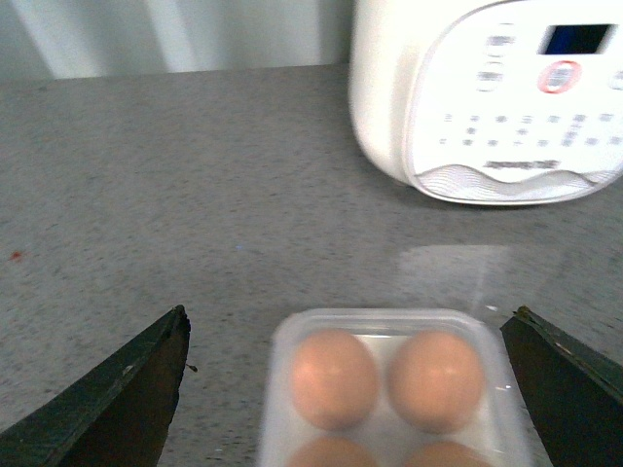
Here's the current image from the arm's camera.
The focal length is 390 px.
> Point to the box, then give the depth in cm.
(389, 389), 17 centimeters
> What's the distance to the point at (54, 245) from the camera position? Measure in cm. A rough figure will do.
Roughly 30 centimeters.
